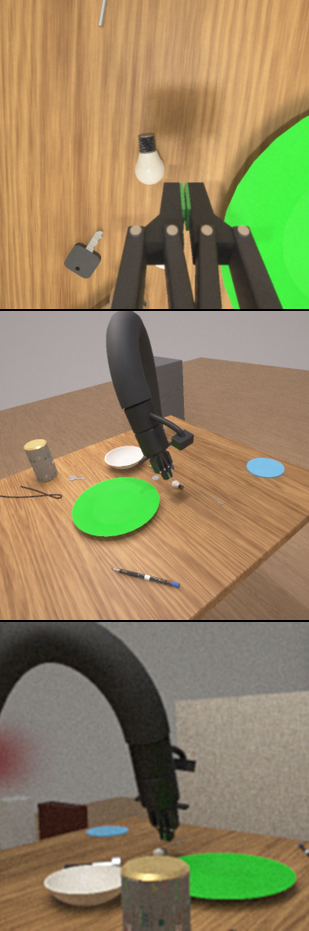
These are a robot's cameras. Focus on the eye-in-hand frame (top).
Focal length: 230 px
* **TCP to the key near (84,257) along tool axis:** 0.6 in
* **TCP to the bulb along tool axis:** 1.2 in
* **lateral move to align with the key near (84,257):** 3.0 in left
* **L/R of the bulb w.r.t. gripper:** left
